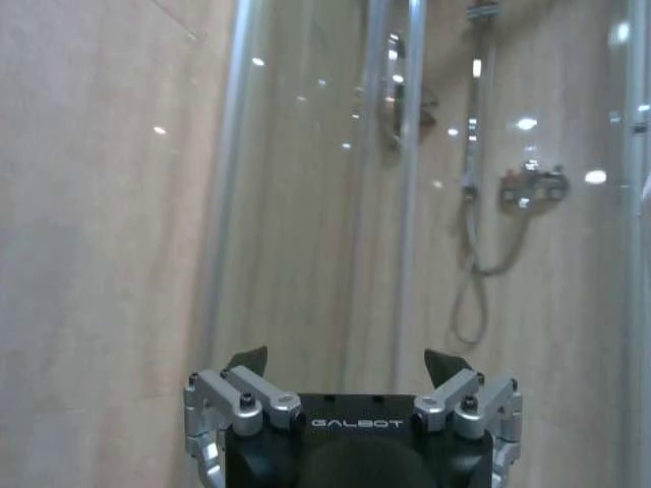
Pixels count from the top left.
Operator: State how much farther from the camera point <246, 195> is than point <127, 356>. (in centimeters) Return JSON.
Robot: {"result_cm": 19.0}
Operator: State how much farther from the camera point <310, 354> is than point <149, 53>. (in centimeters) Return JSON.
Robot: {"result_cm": 40.1}
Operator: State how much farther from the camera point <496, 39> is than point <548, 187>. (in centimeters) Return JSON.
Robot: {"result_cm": 20.1}
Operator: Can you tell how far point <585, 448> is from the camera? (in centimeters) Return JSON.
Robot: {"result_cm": 93.5}
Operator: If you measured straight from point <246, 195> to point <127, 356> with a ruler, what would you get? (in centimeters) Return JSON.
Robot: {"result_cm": 35.2}
